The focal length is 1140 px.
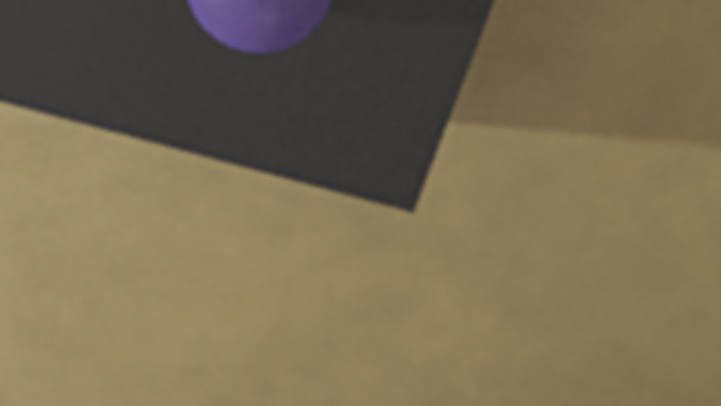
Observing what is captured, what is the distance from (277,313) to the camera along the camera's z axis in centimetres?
64.0

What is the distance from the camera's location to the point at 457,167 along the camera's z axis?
1.953ft

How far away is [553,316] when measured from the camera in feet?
2.104

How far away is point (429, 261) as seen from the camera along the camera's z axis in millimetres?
623

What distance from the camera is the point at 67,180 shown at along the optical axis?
59.8 cm

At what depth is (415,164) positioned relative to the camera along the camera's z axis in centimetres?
48.4
